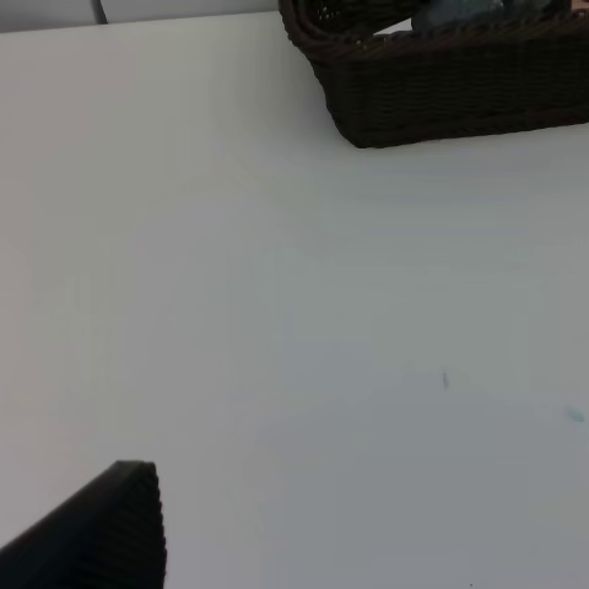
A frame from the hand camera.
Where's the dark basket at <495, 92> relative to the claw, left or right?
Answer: For the dark basket at <495, 92>, it's right.
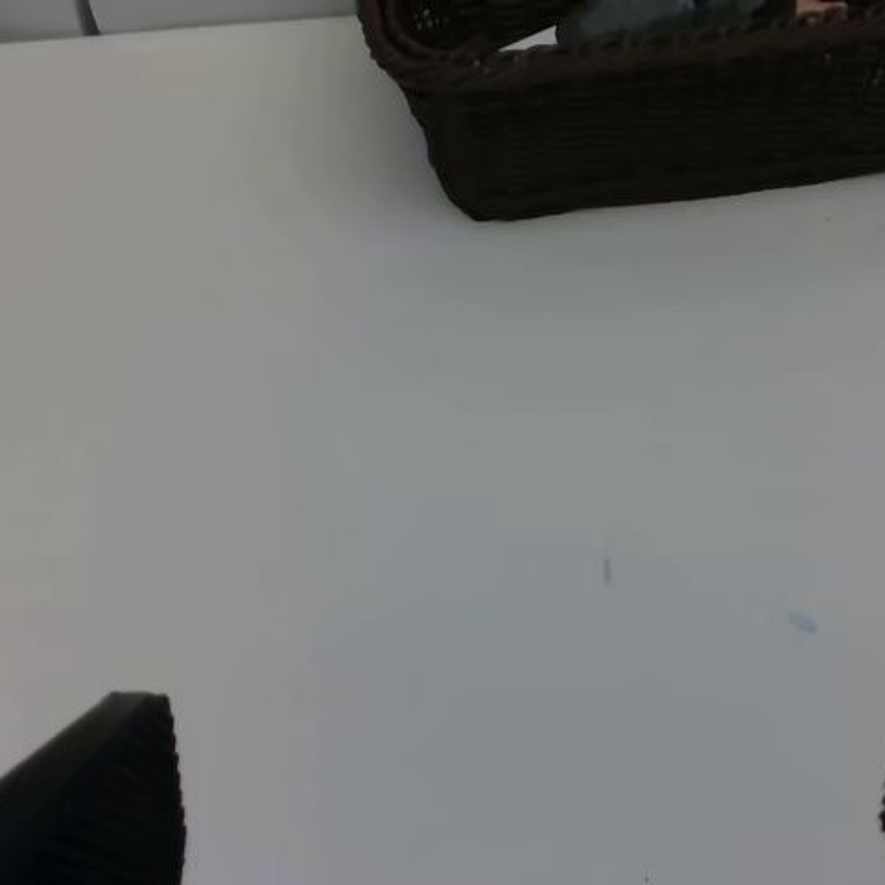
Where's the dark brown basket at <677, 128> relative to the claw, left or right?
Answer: For the dark brown basket at <677, 128>, it's right.
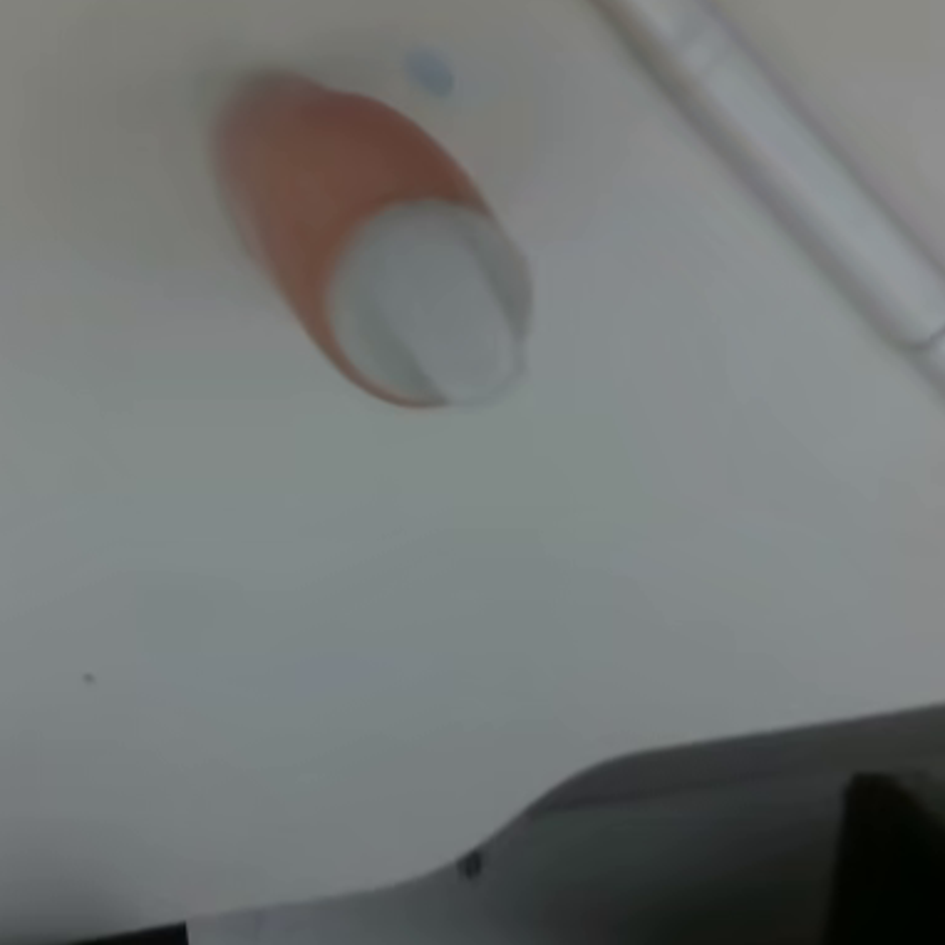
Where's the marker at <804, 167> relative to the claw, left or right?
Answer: For the marker at <804, 167>, it's right.
